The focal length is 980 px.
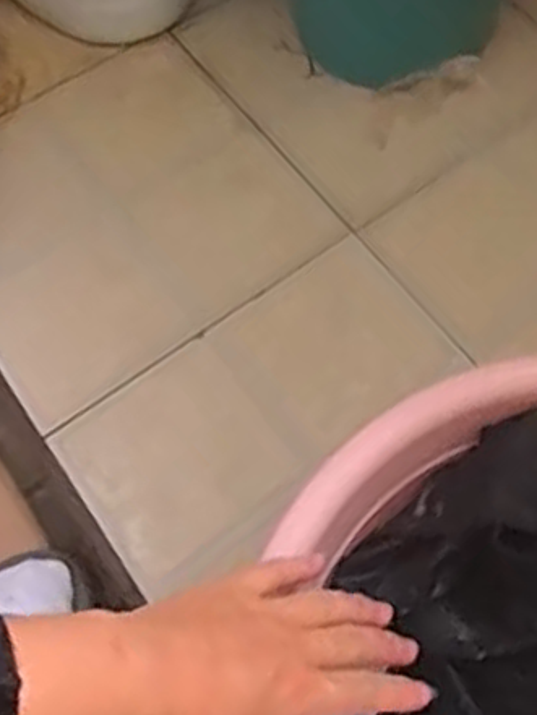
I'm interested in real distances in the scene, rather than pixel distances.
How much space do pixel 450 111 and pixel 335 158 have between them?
115mm

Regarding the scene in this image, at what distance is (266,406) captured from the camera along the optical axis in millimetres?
783

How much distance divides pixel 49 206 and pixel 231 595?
0.46m

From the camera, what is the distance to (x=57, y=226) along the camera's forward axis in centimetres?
83.1

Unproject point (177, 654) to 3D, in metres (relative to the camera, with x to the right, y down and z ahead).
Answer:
(-0.036, 0.118, 0.430)

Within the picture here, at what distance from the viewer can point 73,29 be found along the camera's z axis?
0.91 metres

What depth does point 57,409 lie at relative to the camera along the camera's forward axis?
782 mm

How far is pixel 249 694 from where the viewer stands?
44.1 centimetres

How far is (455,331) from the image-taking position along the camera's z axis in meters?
0.80

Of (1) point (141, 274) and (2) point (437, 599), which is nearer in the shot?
(2) point (437, 599)

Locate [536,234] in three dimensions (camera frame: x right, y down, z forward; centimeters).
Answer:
(23.1, -10.6, 82.1)

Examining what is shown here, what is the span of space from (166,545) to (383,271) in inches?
10.72

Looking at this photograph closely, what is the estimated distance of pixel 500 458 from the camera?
0.57m

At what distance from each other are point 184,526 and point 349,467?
0.21m

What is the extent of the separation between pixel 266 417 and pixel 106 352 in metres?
0.14

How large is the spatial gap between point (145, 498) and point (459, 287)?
299mm

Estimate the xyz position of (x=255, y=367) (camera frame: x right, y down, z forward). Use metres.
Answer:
(-0.009, 0.005, 0.794)

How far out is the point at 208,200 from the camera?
841mm

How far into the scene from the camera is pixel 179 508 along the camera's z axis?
0.75 metres
